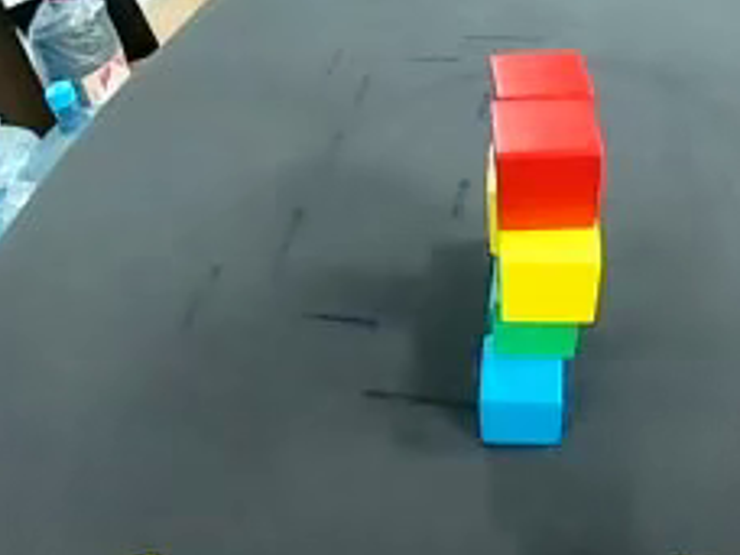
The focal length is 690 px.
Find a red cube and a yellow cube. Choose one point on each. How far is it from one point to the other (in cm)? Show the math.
Red cube: at (550, 144), depth ~ 18.9 cm
Yellow cube: at (550, 267), depth ~ 20.3 cm
Difference in the image plane ~ 3.5 cm
Depth difference = 20.3 - 18.9 = 1.4 cm
Total distance = sqrt(difference in the image plane**2 + depth difference**2) = sqrt(3.5**2 + 1.4**2) = 3.8 cm
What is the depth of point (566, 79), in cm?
21.0
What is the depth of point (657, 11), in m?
0.475
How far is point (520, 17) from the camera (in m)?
0.483
